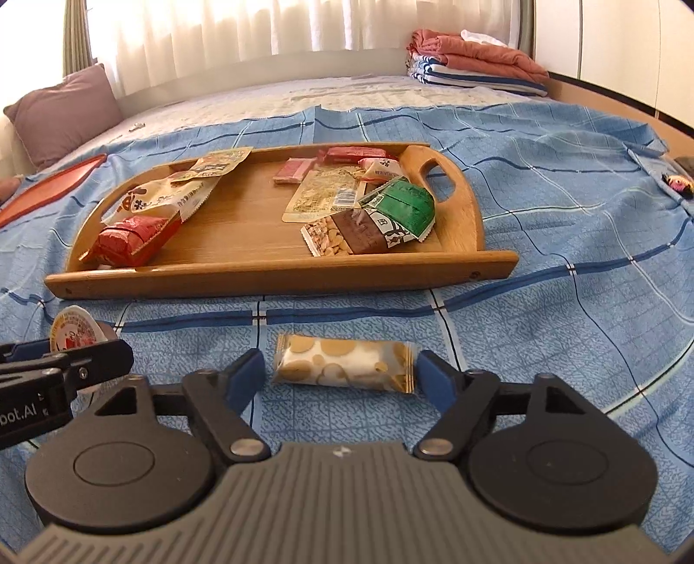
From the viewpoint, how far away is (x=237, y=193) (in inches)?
12.31

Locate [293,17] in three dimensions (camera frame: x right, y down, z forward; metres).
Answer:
(-0.223, -1.174, 1.111)

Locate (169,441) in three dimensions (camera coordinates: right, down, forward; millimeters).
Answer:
(-35, 34, 53)

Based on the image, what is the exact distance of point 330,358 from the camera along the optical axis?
0.492 feet

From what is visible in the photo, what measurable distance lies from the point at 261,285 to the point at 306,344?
5.4 centimetres

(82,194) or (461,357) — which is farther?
(82,194)

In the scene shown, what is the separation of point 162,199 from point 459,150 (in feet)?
1.171

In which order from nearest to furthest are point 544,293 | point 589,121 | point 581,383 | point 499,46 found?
point 581,383 → point 544,293 → point 589,121 → point 499,46

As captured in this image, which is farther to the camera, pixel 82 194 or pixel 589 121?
pixel 589 121

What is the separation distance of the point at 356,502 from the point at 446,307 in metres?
0.161

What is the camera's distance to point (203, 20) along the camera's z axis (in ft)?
3.472

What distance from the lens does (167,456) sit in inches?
1.90

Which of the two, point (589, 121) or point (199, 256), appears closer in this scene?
point (199, 256)

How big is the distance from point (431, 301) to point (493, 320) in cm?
4.0

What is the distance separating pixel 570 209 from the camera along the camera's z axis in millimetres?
277

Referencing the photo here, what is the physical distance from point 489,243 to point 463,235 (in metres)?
0.041

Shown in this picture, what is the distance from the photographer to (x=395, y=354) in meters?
0.150

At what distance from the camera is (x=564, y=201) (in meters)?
0.288

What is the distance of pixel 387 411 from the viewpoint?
0.140m

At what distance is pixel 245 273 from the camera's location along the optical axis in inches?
7.38

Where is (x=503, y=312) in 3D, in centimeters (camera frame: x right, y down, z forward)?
(9.6, 2.2, 17.7)

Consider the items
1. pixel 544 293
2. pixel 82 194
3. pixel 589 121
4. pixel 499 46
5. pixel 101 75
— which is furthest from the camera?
pixel 101 75

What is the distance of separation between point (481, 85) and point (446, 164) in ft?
3.444
